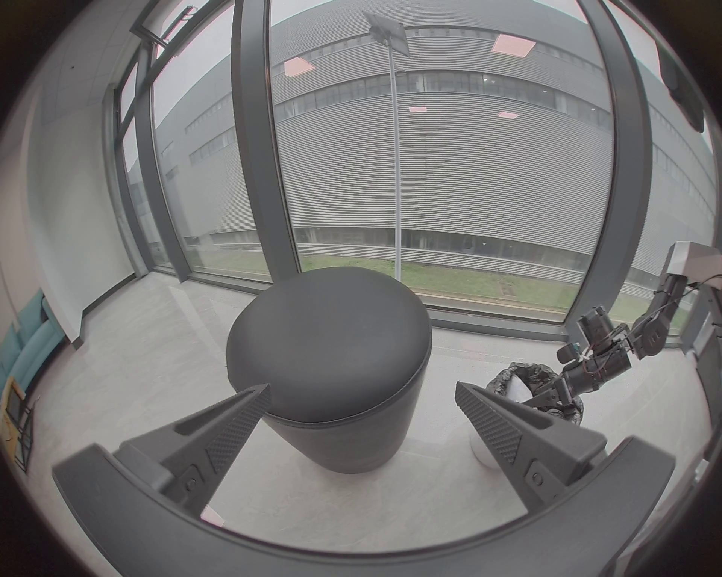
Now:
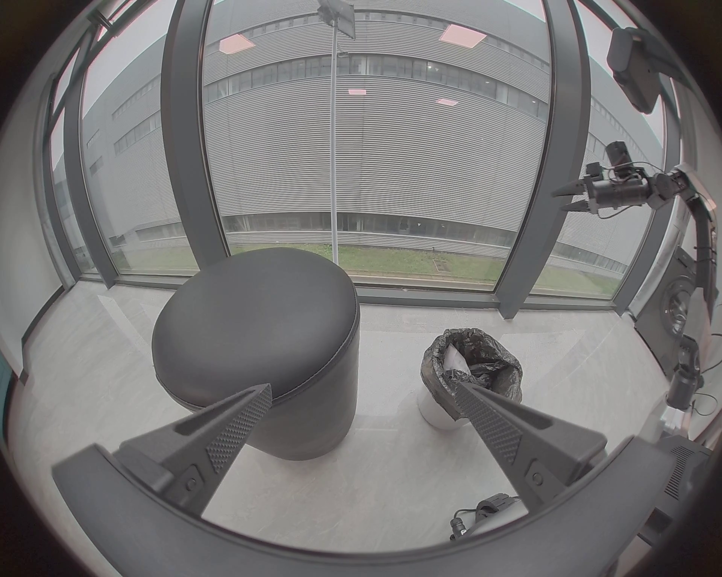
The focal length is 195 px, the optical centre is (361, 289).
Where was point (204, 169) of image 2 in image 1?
[273, 185]
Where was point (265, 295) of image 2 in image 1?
[338, 313]
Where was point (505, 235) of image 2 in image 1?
[576, 258]
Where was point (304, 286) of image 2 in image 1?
[377, 308]
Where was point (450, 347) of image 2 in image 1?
[513, 382]
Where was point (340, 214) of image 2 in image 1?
[404, 231]
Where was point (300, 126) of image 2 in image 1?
[366, 145]
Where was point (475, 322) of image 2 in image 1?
[542, 356]
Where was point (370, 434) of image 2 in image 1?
[415, 460]
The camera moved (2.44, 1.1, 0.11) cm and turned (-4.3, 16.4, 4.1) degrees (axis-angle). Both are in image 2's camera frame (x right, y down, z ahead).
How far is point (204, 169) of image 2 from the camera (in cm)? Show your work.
Match in image 1: (273, 185)
Lens distortion: too large to triangulate
Depth by eye ≈ 57.0 cm
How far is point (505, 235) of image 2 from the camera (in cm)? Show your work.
Match in image 1: (576, 258)
Lens distortion: too large to triangulate
Depth by eye ≈ 74.3 cm
